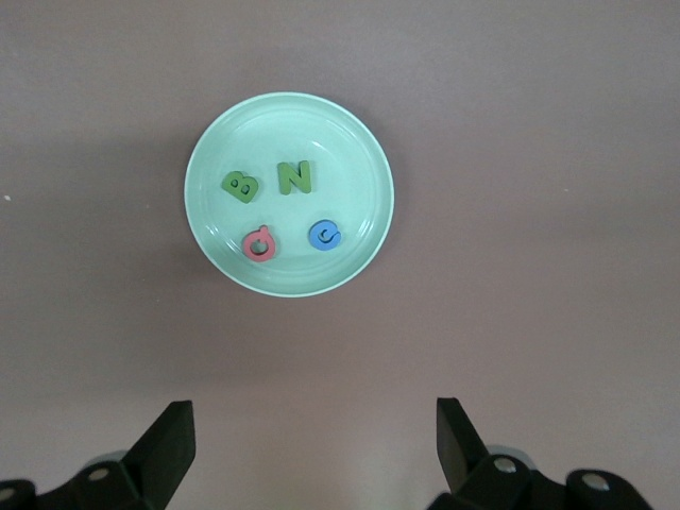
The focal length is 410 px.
Check whether the distance from the camera to the point at (292,494) exceeds 280 mm.
=> yes
What distance is the point at (152,256) from the camera at? In millimeters, please.
=> 424
which is nearer, the point at (358,372) or the point at (67,245)
=> point at (67,245)
Is the point at (390,143) at a shallower depth than the point at (252,431)?
=> yes
what is distance between the point at (252,431) and the point at (292,494)
In millimeters, please.
=> 122
